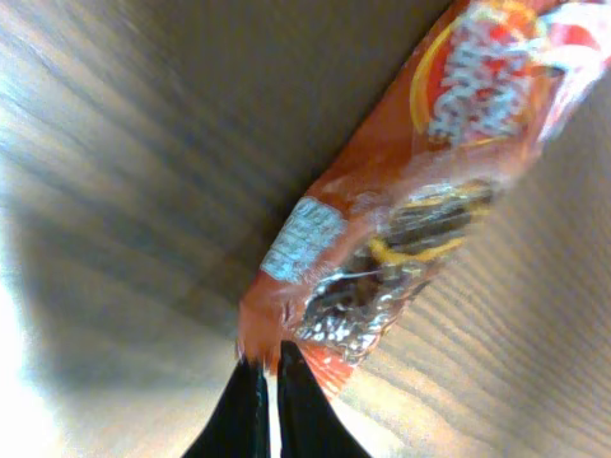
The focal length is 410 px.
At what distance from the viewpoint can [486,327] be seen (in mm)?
164

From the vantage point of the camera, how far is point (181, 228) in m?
0.092

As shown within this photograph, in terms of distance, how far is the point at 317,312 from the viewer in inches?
3.98

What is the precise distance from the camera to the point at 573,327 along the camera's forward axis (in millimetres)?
196

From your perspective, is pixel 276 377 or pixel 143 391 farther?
pixel 143 391

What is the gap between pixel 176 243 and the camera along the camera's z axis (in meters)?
0.093

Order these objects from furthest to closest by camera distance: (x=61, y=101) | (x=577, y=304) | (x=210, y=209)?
(x=577, y=304) → (x=210, y=209) → (x=61, y=101)

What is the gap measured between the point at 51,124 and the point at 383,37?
77mm

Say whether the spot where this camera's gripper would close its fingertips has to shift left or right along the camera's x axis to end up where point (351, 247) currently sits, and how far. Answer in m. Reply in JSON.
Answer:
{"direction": "right", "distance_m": 0.021}

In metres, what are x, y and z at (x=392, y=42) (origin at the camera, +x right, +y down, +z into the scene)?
(0.021, -0.045, 0.103)

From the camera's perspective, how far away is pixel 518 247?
156 millimetres

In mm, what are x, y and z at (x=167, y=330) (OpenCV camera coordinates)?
(-34, 25, 99)

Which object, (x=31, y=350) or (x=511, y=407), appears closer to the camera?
(x=31, y=350)

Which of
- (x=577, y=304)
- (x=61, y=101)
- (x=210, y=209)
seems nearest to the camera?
(x=61, y=101)

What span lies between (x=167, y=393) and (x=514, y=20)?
127 mm

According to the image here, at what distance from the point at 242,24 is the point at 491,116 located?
6.1cm

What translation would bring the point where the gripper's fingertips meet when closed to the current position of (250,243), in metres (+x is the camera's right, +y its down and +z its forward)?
(-0.004, -0.031, 0.008)

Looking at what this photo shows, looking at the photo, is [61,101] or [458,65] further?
[458,65]

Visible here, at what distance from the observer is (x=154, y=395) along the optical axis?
10.3cm

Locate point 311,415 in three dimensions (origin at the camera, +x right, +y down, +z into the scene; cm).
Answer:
(0.1, 2.9, 6.4)

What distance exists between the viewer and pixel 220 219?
9.6 centimetres

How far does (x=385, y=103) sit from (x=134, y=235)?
0.223 feet

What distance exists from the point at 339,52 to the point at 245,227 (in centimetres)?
4.6

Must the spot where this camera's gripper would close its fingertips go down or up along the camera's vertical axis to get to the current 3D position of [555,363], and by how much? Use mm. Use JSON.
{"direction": "down", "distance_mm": 27}

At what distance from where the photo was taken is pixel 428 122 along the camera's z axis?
0.101 m

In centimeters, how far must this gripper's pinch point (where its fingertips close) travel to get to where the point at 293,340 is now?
1.2

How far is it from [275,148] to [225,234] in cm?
2.4
